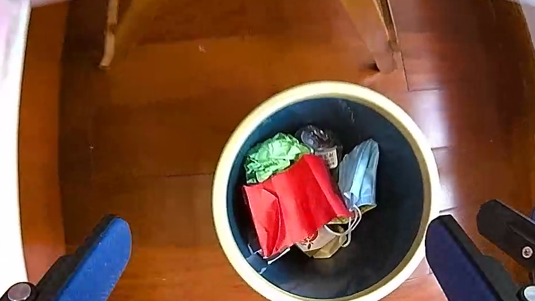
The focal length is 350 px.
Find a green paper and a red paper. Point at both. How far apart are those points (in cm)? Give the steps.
Green paper: pixel (267, 159), depth: about 41.1 cm
Red paper: pixel (296, 200), depth: about 40.5 cm
Offset across the image: about 5.9 cm
Depth offset = 41.1 - 40.5 = 0.6 cm
Total distance = sqrt(offset across the image^2 + depth offset^2) = sqrt(5.9^2 + 0.6^2) = 5.9 cm
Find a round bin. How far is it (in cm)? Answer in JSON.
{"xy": [384, 252], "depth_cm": 39.6}
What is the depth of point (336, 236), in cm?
48.2
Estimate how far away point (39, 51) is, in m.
0.344
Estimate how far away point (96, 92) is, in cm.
55.5
